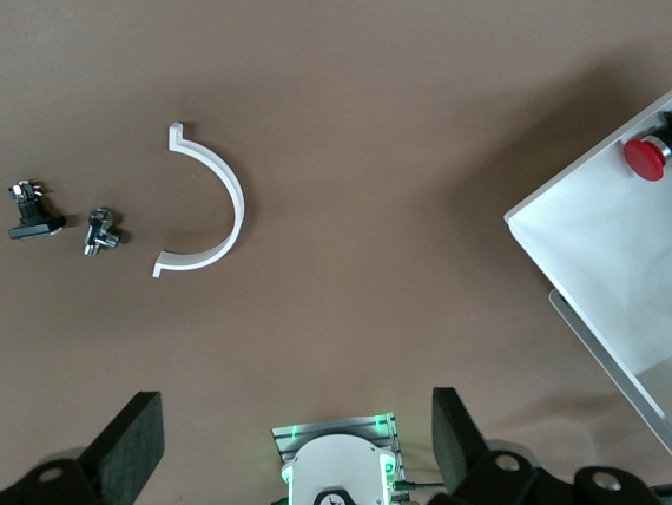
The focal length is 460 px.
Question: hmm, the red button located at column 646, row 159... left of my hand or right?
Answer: Right.

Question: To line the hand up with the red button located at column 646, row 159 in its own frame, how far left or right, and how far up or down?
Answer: Right by 0.281 m, up by 0.100 m.

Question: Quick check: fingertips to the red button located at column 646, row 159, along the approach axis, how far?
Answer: Roughly 0.232 m.

